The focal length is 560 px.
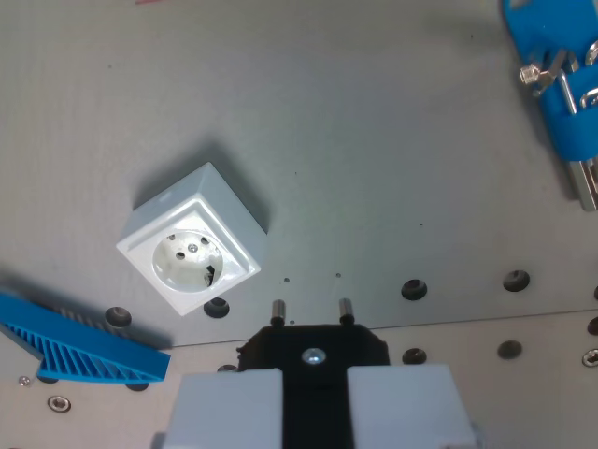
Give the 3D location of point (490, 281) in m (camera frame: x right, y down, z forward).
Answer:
(0.129, 0.034, 0.390)

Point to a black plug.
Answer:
[313, 346]

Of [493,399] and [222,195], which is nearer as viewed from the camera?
[222,195]

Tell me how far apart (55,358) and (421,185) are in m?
0.26

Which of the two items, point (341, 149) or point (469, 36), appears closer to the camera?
point (469, 36)

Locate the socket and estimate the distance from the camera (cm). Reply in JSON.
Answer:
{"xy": [192, 243], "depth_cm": 33.9}

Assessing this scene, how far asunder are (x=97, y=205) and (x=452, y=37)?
0.23 m

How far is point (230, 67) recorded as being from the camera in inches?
12.68

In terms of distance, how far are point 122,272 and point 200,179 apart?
10.0cm

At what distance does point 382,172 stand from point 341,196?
0.03 m

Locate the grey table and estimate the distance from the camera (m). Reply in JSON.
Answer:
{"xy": [374, 140], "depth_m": 0.342}

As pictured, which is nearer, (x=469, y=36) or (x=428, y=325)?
(x=469, y=36)

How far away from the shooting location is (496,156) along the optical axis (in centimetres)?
34.8

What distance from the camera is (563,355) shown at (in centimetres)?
42.2

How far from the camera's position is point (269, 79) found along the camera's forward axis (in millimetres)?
325

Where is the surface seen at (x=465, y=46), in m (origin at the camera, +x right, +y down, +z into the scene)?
(0.092, -0.101, 0.319)

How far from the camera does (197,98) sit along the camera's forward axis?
1.082ft

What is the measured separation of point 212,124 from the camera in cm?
33.7

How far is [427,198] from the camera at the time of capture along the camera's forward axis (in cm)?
36.0

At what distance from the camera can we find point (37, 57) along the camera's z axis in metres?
0.32
